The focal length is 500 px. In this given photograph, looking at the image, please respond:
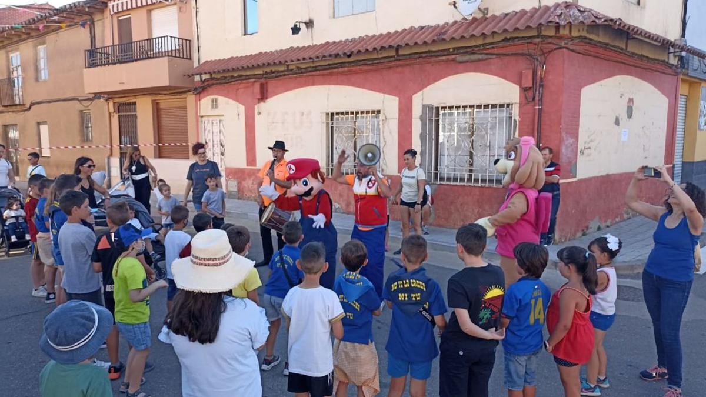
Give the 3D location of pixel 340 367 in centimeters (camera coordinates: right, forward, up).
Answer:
(-8, 332, -112)

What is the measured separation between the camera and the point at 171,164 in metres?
15.3

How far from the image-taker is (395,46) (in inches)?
382

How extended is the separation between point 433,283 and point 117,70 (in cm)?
1458

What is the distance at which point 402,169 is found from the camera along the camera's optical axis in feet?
33.6

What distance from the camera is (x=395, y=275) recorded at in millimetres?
3193

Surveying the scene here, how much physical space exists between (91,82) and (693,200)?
16.5 metres

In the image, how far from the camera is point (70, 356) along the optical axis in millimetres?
2109

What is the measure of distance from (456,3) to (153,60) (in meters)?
8.89

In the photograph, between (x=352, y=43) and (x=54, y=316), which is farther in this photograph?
(x=352, y=43)

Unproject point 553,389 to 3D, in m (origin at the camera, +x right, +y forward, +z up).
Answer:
(1.55, 3.87, -1.48)

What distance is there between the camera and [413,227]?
911 cm

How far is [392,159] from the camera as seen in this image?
34.4 feet

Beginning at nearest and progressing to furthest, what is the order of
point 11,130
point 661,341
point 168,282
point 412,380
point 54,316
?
point 54,316 < point 412,380 < point 661,341 < point 168,282 < point 11,130

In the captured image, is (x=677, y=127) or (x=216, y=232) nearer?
(x=216, y=232)

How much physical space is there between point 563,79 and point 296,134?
20.9 feet

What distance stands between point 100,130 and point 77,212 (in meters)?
14.8

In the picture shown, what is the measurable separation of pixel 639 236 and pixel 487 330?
7461 mm

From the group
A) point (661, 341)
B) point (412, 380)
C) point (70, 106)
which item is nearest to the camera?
point (412, 380)

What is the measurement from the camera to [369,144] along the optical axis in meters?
5.82

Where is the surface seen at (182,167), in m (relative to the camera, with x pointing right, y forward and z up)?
(-5.11, 15.02, 0.94)

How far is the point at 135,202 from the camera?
23.4 ft

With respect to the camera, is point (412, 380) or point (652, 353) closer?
point (412, 380)
